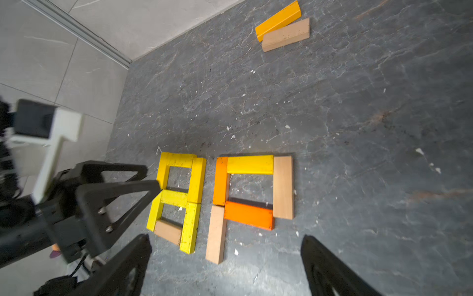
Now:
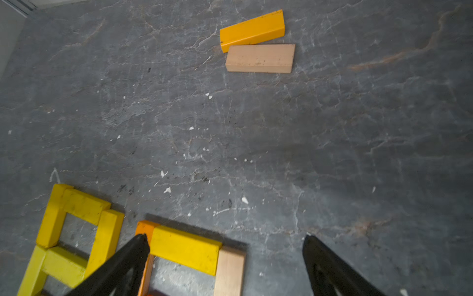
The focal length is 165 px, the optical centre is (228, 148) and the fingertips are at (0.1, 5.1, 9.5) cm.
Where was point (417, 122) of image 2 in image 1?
[414, 35]
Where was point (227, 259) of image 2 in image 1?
[280, 160]
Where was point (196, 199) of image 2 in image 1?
[253, 136]
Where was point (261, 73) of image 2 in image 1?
[288, 45]
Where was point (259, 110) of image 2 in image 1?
[290, 68]
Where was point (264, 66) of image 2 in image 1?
[289, 39]
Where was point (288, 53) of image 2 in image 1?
[305, 24]
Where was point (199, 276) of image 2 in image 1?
[262, 182]
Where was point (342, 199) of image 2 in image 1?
[360, 104]
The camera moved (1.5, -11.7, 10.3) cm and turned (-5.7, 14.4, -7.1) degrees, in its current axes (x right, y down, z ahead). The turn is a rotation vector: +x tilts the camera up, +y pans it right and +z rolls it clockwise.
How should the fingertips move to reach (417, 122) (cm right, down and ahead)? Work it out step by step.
Same point in image 1: (414, 35)
Lens distortion: small, but non-square pixels can throw off triangulation
Depth by eye ~ 17.2 cm
Right of the camera ~ 19.8 cm
Down from the camera ~ -2.5 cm
Offset = (right, down, depth) - fingertips = (19.8, -2.5, 17.2) - (0.1, 5.1, 9.5) = (19.7, -7.6, 7.7) cm
Would closing now pinch that exact spot? no
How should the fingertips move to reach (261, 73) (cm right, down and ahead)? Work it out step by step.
Same point in image 1: (288, 45)
Lens distortion: small, but non-square pixels can throw off triangulation
Depth by eye ~ 23.1 cm
Right of the camera ~ 4.7 cm
Down from the camera ~ -9.8 cm
Offset = (right, down, depth) - fingertips = (4.7, -9.8, 23.1) - (0.1, 5.1, 9.5) = (4.6, -14.9, 13.6) cm
Would closing now pinch that exact spot? no
